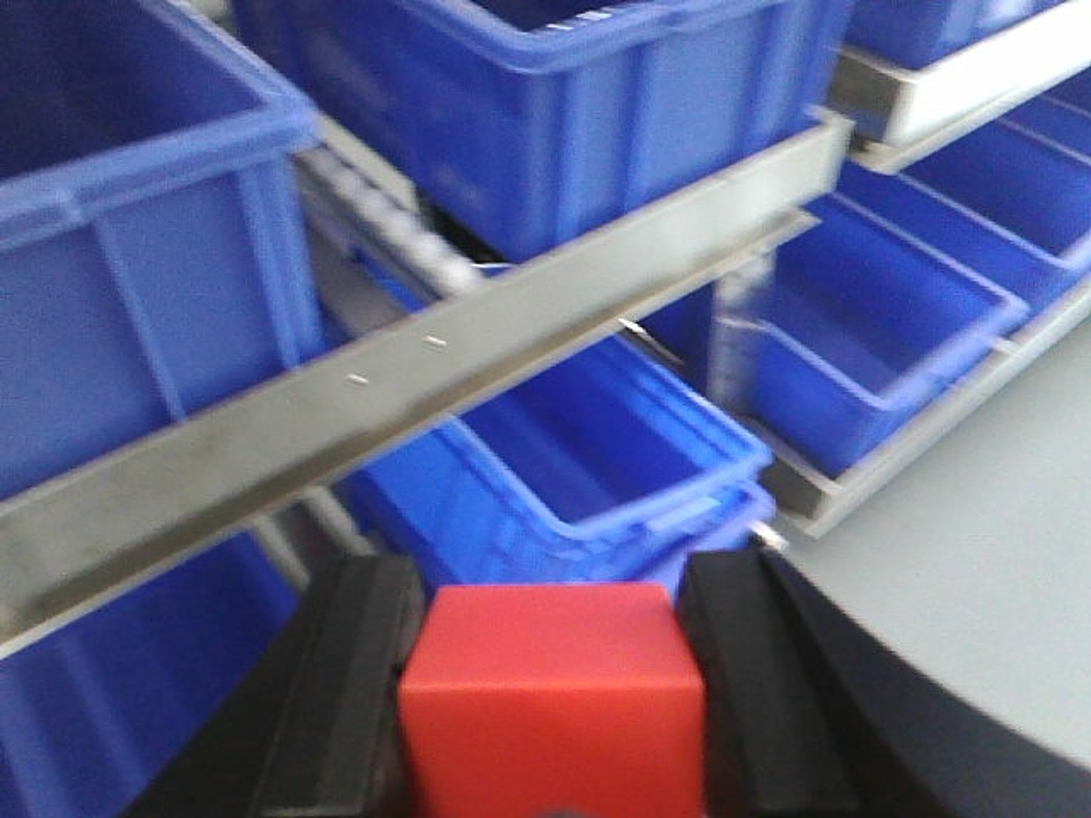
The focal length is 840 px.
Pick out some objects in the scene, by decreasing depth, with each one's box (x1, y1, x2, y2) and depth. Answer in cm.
1. blue plastic bin: [745, 194, 1026, 475], 142.3 cm
2. blue plastic bin: [349, 339, 771, 588], 108.1 cm
3. blue plastic bin: [235, 0, 851, 261], 54.4 cm
4. blue plastic bin: [0, 0, 322, 498], 41.3 cm

